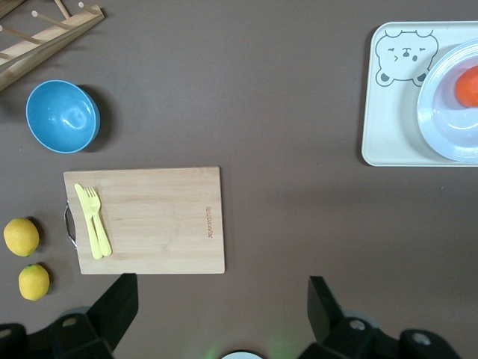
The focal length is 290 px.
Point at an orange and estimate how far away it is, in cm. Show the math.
Location: (467, 82)
Opposite edges: (466, 71), (466, 105)
Apparent size = 105 − 71 = 34 px
Actual size ≈ 6.1 cm
Depth = focal length × actual size ÷ apparent size = 290 × 6.1 ÷ 34 = 52.0 cm
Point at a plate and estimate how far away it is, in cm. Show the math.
Location: (449, 123)
Opposite edges: (447, 54), (447, 157)
Apparent size = 157 − 54 = 103 px
Actual size ≈ 19.4 cm
Depth = focal length × actual size ÷ apparent size = 290 × 19.4 ÷ 103 = 54.6 cm
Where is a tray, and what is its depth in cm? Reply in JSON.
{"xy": [393, 141], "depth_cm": 57.5}
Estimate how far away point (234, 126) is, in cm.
58.3
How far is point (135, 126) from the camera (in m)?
0.590
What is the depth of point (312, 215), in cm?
61.8
